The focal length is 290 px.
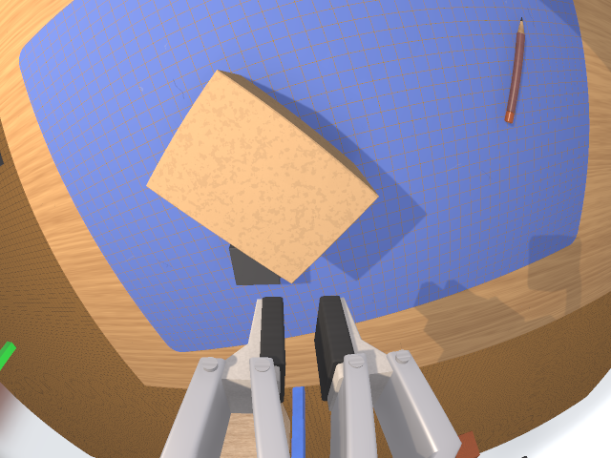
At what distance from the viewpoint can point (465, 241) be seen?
0.893ft

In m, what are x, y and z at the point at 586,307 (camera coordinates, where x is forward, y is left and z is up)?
(1.341, -2.079, -0.558)

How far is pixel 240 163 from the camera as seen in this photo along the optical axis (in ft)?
0.495

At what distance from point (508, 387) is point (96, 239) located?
8.889 feet

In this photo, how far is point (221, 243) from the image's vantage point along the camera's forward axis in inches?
10.26

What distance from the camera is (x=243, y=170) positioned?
153 mm

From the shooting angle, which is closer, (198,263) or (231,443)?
(198,263)

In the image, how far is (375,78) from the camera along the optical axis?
19.9 cm

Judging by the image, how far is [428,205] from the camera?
0.251 m

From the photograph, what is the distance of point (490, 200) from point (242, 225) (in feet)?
0.794

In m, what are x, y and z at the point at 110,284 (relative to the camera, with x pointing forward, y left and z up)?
(0.282, 0.230, -0.068)

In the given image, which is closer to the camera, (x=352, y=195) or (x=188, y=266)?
(x=352, y=195)

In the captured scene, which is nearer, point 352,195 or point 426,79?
point 352,195

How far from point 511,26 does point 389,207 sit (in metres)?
0.217

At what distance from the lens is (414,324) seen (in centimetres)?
32.6

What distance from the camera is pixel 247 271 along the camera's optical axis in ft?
0.756

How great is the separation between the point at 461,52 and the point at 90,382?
8.177 ft

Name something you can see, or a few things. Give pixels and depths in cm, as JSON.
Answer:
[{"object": "box", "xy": [260, 177], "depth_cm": 15.5}, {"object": "pen", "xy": [516, 74], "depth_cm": 18.6}]
